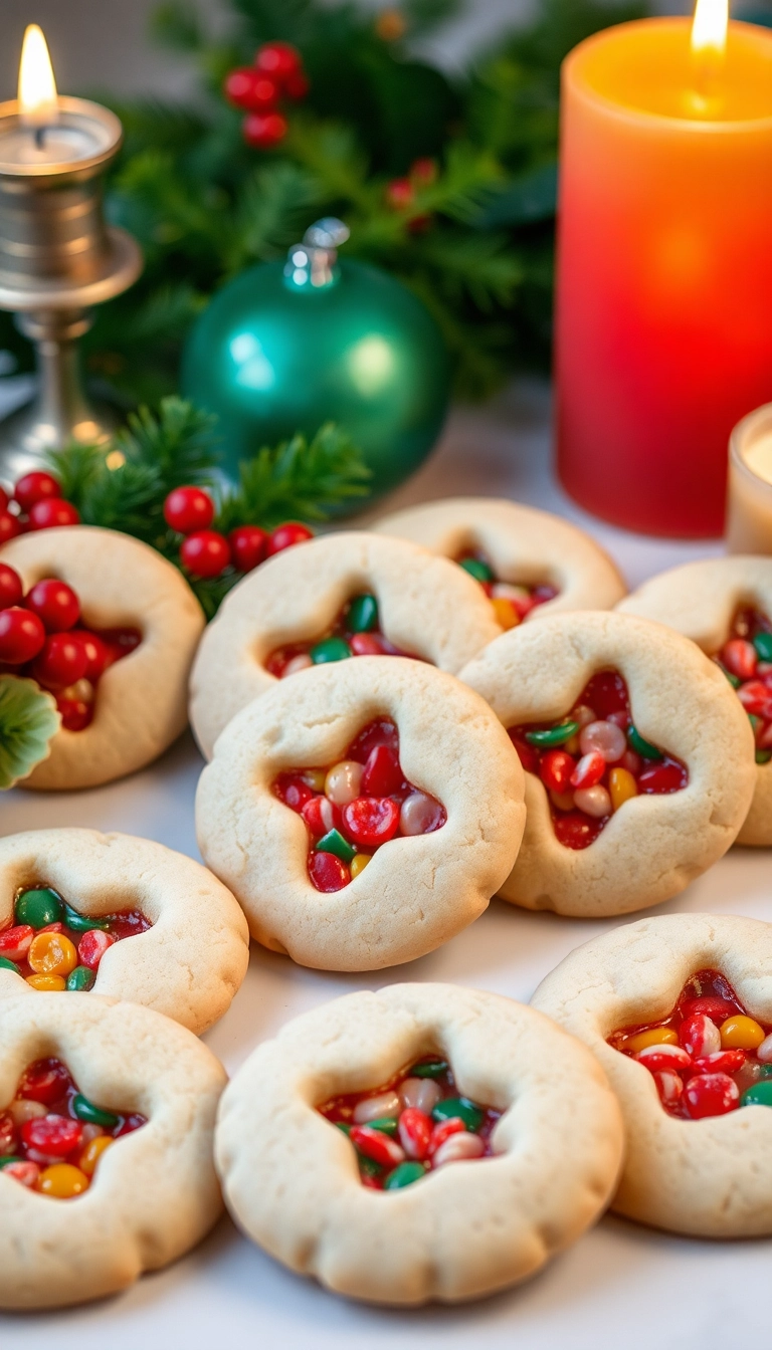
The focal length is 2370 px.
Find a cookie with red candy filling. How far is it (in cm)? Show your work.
Position in the image: (458, 1183)
Edge pixels: (215, 1154), (621, 1134)
Size in pixels = √((621 − 215)² + (1154 − 1134)²) = 406 px
True size ≈ 7.2 cm
Depth = focal length × true size ÷ size in pixels = 2370 × 7.2 ÷ 406 = 42.0 cm
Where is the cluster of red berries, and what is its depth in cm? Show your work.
Position in the image: (215, 544)
Edge pixels: (165, 520), (312, 537)
Size in pixels = √((312 − 165)² + (537 − 520)²) = 148 px
True size ≈ 3.3 cm
Depth = focal length × true size ÷ size in pixels = 2370 × 3.3 ÷ 148 = 52.8 cm
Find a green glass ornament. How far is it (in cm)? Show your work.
Position in the image: (322, 358)
Edge pixels: (195, 322), (449, 393)
Size in pixels = √((449 − 195)² + (393 − 322)²) = 264 px
True size ≈ 6.4 cm
Depth = focal length × true size ÷ size in pixels = 2370 × 6.4 ÷ 264 = 57.5 cm
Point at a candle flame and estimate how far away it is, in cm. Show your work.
Position in the image: (36, 81)
Edge pixels: (32, 23), (39, 126)
Size in pixels = √((39 − 32)² + (126 − 23)²) = 103 px
True size ≈ 2.4 cm
Depth = focal length × true size ÷ size in pixels = 2370 × 2.4 ÷ 103 = 55.2 cm
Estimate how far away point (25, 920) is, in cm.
47.3
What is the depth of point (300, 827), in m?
0.481
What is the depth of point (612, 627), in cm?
49.0
